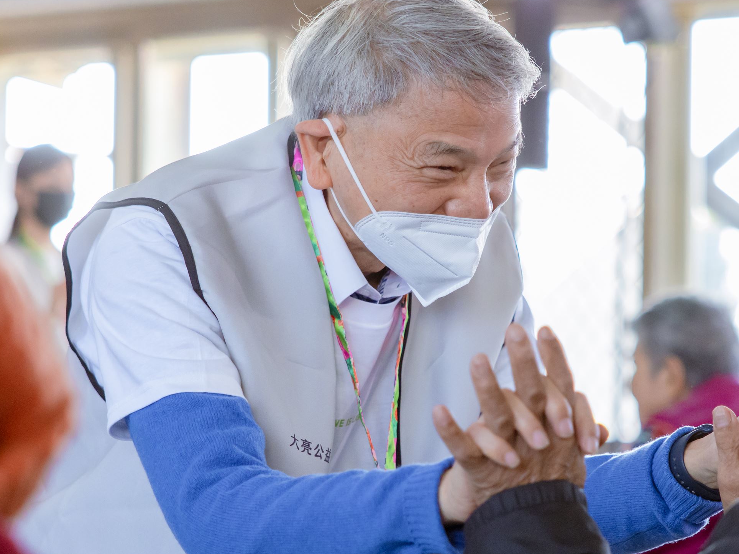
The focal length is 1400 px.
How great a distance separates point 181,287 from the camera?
5.40 feet

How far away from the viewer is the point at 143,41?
247 inches

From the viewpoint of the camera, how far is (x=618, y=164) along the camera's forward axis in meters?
5.46

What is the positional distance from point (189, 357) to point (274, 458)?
0.63ft

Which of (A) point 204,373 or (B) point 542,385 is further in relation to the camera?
(A) point 204,373

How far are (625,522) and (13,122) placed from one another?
5.50 meters

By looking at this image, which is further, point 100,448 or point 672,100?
point 672,100

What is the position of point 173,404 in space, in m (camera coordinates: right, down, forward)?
(-0.22, 0.14, 1.55)

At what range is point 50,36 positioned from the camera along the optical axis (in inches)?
255

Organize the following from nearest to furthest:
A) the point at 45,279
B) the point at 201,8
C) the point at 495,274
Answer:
the point at 495,274 → the point at 45,279 → the point at 201,8

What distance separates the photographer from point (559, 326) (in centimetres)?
546

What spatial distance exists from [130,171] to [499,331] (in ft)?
14.7

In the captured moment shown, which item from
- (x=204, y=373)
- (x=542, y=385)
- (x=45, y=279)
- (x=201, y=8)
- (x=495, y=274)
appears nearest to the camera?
(x=542, y=385)

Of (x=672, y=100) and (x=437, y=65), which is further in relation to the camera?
(x=672, y=100)

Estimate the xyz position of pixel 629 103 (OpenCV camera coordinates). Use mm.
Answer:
(1016, -675, 5460)

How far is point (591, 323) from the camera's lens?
548 centimetres

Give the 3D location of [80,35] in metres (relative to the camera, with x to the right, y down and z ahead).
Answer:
(-1.30, -1.09, 6.41)

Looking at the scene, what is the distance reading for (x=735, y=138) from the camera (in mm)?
5436

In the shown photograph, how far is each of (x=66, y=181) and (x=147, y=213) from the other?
347cm

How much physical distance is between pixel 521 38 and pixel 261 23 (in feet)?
8.48

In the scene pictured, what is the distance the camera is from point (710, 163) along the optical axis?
5.50m

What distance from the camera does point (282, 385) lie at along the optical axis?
1.70 meters

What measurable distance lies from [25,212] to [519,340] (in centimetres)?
399
